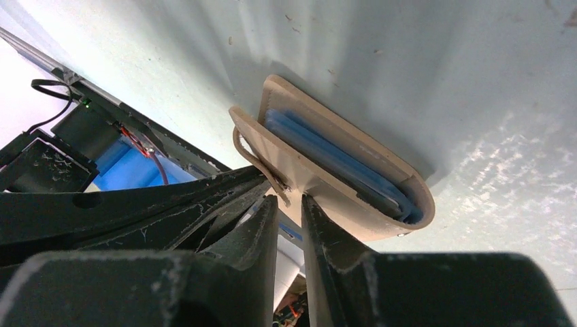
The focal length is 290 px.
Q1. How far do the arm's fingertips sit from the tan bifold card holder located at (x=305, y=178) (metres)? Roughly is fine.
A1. approximately 0.04 m

